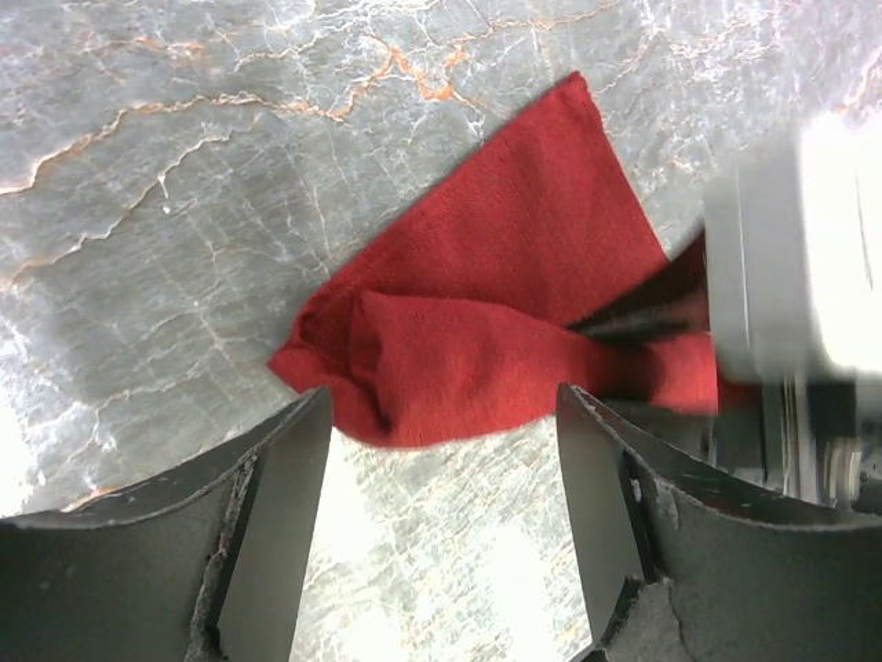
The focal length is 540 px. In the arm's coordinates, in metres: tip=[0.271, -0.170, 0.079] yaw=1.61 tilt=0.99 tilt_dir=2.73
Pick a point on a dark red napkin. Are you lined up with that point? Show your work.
Dark red napkin: at (436, 338)
Spot straight below the gripper: (393, 389)
Error right in the image ≈ 0.016 m
Error up in the image ≈ 0.016 m
Image right, in the arm's axes = (cos(yaw), sin(yaw)) = (cos(1.61), sin(1.61)) = (-0.039, 0.999)
Image up, in the arm's axes = (-sin(yaw), cos(yaw)) = (-0.999, -0.039)
Move = error right · image right + error up · image up = 0.016 · (-0.039, 0.999) + 0.016 · (-0.999, -0.039) = (-0.017, 0.015) m
Target = tip + move = (0.271, -0.170) + (-0.017, 0.015) = (0.254, -0.155) m
Length of the move = √((-0.017)² + 0.015²) = 0.023 m
Lined up (within 0.02 m)? 0.023 ≥ 0.02, so no
